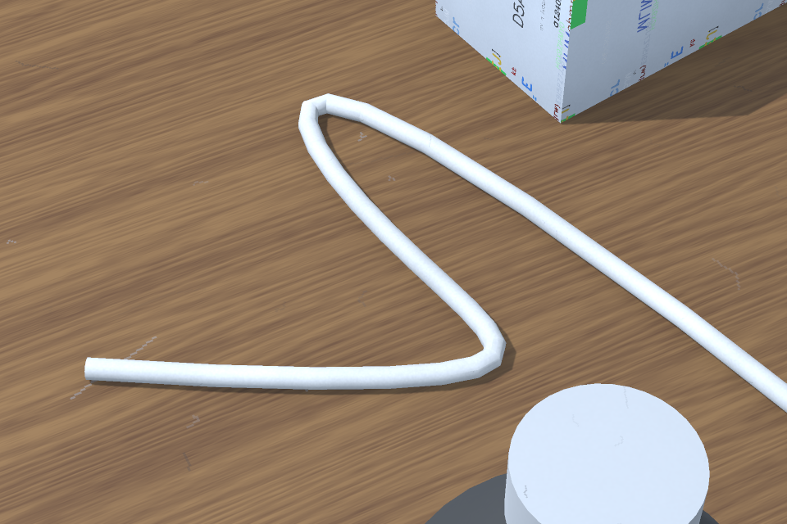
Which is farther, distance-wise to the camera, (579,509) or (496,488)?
(496,488)

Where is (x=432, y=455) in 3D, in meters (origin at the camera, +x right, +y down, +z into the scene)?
(0.011, 0.053, 0.440)

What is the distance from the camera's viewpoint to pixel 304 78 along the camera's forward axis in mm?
543

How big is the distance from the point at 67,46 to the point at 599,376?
0.737 ft

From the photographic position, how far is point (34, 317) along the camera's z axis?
47.4cm

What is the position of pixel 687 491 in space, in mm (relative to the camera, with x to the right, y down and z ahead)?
(43, 34, 236)

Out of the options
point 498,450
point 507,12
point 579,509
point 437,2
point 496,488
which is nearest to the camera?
point 579,509

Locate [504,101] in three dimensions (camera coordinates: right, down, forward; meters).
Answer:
(0.037, -0.054, 0.534)

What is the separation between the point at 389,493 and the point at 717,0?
0.704ft

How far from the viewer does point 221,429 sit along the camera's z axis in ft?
1.465

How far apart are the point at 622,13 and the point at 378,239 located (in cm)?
10.7

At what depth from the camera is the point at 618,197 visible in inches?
19.88

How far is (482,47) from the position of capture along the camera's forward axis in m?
0.546

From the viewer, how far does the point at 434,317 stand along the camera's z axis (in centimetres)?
47.3

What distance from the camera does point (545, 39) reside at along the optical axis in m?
0.511

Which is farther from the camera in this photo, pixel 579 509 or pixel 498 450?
pixel 498 450

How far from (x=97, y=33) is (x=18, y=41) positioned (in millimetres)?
27

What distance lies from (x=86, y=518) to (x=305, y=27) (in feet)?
0.681

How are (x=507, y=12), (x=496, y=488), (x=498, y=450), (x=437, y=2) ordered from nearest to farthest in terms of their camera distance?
1. (x=496, y=488)
2. (x=498, y=450)
3. (x=507, y=12)
4. (x=437, y=2)

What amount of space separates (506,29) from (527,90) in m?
0.022

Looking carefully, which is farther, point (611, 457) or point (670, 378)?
point (670, 378)

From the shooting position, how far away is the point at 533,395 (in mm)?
454

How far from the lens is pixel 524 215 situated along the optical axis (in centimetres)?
49.7
